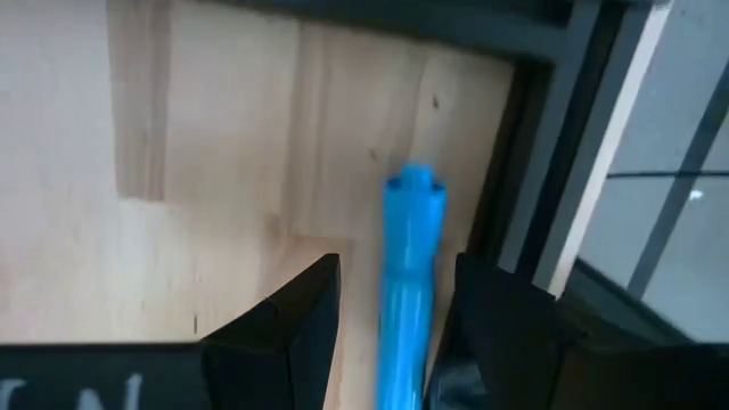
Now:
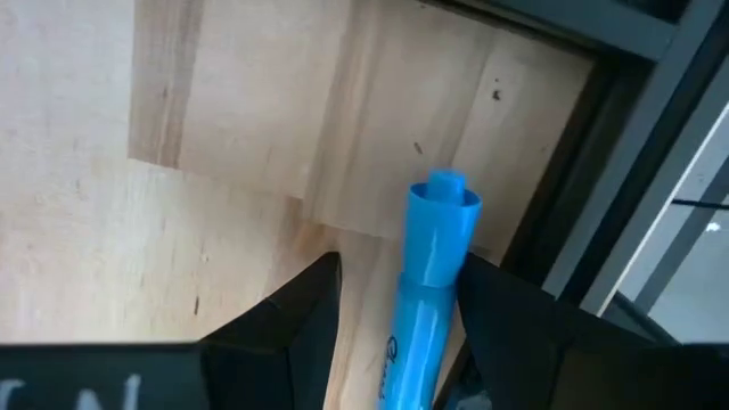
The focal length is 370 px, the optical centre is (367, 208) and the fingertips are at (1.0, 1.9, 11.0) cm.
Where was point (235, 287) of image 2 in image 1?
[228, 300]
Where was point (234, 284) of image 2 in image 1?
[227, 298]
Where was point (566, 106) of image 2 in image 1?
[498, 103]
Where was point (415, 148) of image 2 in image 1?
[370, 156]
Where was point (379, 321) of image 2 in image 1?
[365, 313]
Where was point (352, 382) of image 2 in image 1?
[348, 373]
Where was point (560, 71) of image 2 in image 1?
[487, 75]
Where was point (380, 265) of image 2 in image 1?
[357, 263]
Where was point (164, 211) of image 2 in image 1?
[156, 241]
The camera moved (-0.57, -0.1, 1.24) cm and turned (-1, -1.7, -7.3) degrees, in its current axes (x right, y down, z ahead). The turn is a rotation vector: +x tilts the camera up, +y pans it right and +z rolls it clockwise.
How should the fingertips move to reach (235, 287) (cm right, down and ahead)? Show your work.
Same point in image 1: (228, 300)
Lens distortion: small
Without the rotation = (228, 300) rotated by (1, 1.7, 7.3) degrees = (231, 275)
Disparity in y = 275 - 287 = -12 px
Pixels from centre = 275 - 208 = 67 px
Depth = (focal length * move down - pixels from centre * move ahead) / disparity = (370 * (-0.1) - 67 * 1.24) / (-12) = (-37 - 83.08) / (-12) = -120.08 / (-12) = 10.0 cm
Right of the camera = (x - centre x) * depth / focal length = (235 - 367) * 10.0 / 370 = -3.6 cm
Down from the camera = (y - centre y) * depth / focal length = (287 - 208) * 10.0 / 370 = 2.1 cm
Offset = (right, down, depth) - fingertips = (-3.6, 2.1, 10.0) - (1.0, 1.9, 11.0) = (-4.6, 0.2, -1.0) cm
Would the fingertips close on that exact spot? maybe
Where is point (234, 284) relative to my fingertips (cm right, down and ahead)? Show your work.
Same point in image 1: (227, 298)
Lens distortion: small
Without the rotation = (227, 298) rotated by (1, 1.7, 7.3) degrees = (230, 273)
Disparity in y = 273 - 284 = -11 px
Pixels from centre = 273 - 208 = 65 px
Depth = (focal length * move down - pixels from centre * move ahead) / disparity = (370 * (-0.1) - 65 * 1.24) / (-11) = (-37 - 80.6) / (-11) = -117.6 / (-11) = 10.7 cm
Right of the camera = (x - centre x) * depth / focal length = (234 - 367) * 10.7 / 370 = -3.8 cm
Down from the camera = (y - centre y) * depth / focal length = (284 - 208) * 10.7 / 370 = 2.2 cm
Offset = (right, down, depth) - fingertips = (-3.8, 2.2, 10.7) - (1.0, 1.9, 11.0) = (-4.8, 0.3, -0.3) cm
Would the fingertips close on that exact spot? maybe
